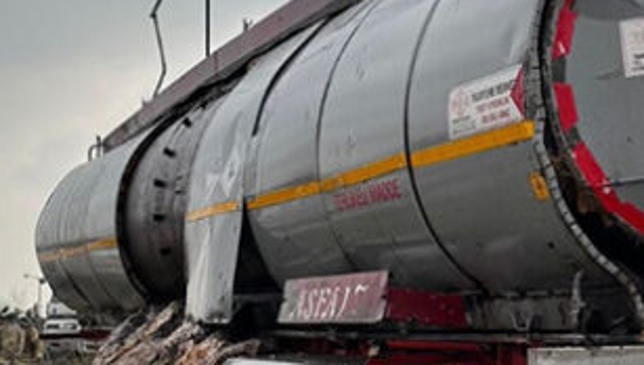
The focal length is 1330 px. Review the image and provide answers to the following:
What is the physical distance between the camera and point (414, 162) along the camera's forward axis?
18.9 feet

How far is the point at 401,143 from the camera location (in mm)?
5873

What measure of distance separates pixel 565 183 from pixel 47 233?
1094cm

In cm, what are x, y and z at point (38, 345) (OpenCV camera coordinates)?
(-416, 239, 1963)

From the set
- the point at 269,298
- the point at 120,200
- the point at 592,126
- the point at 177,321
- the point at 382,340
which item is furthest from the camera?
the point at 120,200

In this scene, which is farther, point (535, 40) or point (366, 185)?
point (366, 185)

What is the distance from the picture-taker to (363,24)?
6953 millimetres

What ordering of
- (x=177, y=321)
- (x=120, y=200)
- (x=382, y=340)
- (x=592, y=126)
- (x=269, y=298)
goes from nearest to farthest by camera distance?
(x=592, y=126) → (x=382, y=340) → (x=269, y=298) → (x=177, y=321) → (x=120, y=200)

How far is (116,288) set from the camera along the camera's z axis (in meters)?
12.3

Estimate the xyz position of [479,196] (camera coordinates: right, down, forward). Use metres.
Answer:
(0.62, 0.05, 5.23)

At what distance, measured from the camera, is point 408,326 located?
6151mm

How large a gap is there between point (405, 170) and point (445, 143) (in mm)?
444

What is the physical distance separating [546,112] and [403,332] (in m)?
1.81

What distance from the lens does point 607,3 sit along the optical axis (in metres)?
4.73

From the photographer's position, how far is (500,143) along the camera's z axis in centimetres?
498

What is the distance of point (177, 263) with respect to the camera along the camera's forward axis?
10.6m

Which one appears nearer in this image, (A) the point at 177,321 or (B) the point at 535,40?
(B) the point at 535,40

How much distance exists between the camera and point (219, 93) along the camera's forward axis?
414 inches

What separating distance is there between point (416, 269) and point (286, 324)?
1.71 metres

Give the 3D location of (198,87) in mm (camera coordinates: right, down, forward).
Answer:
(-1017, -785, 11021)

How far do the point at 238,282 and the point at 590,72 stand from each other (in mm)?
3955

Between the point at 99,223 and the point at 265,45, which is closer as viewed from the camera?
the point at 265,45

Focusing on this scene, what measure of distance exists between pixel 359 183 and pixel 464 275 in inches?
33.9
